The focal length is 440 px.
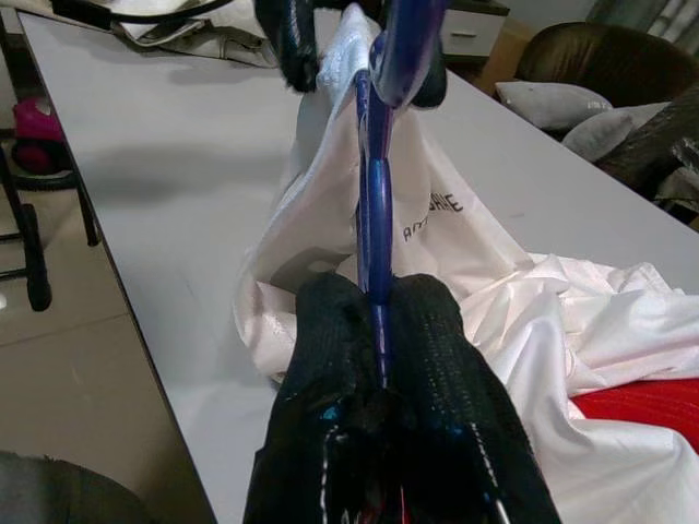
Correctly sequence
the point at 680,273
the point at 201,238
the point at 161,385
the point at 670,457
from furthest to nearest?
the point at 680,273, the point at 201,238, the point at 161,385, the point at 670,457

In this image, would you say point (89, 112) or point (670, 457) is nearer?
point (670, 457)

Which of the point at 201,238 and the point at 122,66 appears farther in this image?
the point at 122,66

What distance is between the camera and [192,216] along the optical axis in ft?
1.256

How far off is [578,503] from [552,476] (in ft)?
0.047

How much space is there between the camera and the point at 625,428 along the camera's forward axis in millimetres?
199

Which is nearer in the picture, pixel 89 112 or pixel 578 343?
pixel 578 343

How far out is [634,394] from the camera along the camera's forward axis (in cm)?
26.2

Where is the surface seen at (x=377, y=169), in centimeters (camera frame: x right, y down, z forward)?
(0.6, -1.9, 9.3)

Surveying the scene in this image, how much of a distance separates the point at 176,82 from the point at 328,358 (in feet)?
1.945

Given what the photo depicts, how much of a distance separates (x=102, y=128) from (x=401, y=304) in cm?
47.5

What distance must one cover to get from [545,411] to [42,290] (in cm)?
119.6

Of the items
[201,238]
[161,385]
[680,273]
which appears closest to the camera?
[161,385]

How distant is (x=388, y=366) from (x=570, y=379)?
0.798ft

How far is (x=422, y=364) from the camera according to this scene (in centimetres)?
6.6

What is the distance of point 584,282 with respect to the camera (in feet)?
1.352

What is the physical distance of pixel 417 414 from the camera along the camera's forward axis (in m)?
0.062

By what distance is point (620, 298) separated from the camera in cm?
33.4

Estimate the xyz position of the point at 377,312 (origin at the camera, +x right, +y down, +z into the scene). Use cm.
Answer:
(0.5, 1.0, 8.4)

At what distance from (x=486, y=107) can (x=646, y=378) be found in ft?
2.105

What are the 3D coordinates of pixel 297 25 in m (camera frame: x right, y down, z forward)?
(-0.016, -0.069, 0.132)

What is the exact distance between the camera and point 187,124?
49.1 centimetres

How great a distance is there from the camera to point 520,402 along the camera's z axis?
0.706 ft
